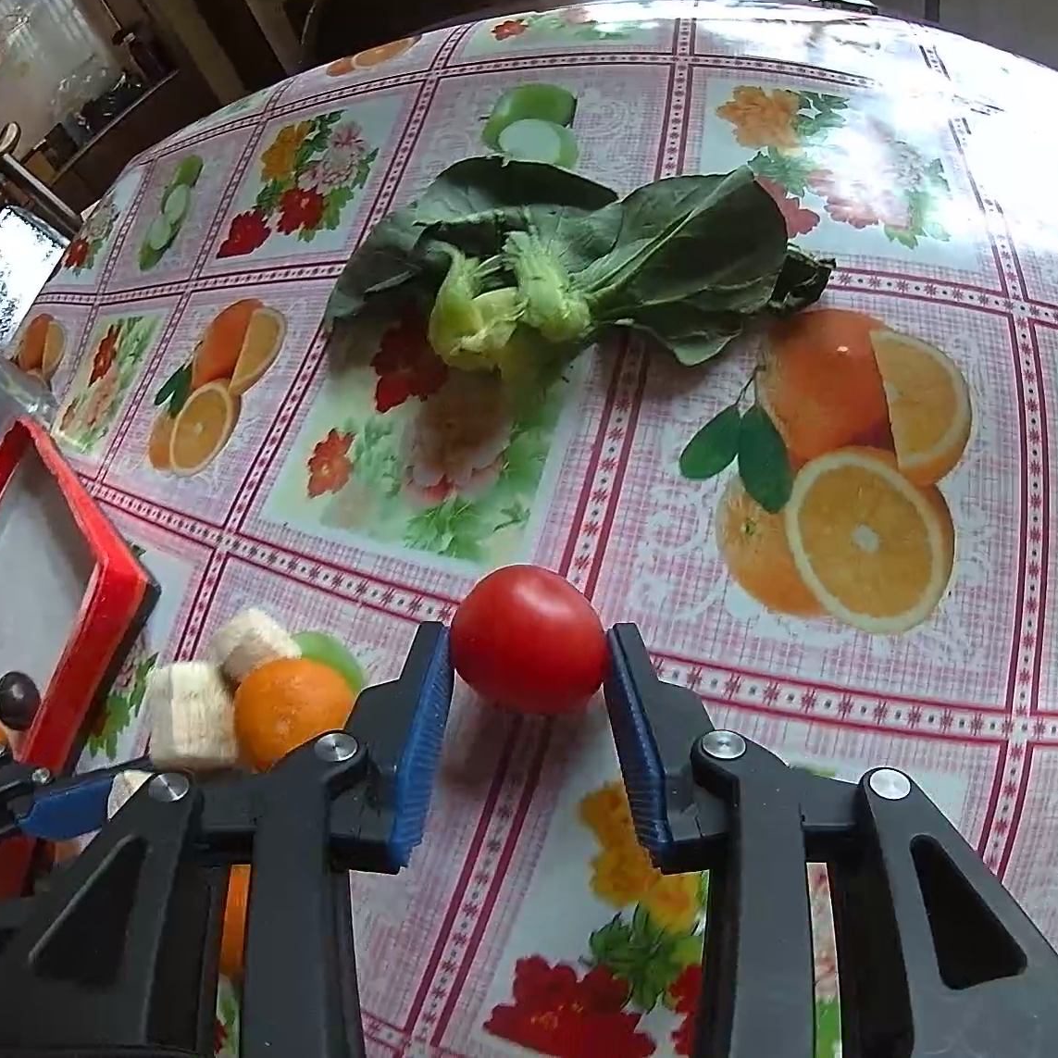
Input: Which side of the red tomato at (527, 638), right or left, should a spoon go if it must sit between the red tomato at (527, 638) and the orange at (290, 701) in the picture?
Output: Left.
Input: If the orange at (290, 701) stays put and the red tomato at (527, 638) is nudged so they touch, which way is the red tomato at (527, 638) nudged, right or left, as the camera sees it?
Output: Left.
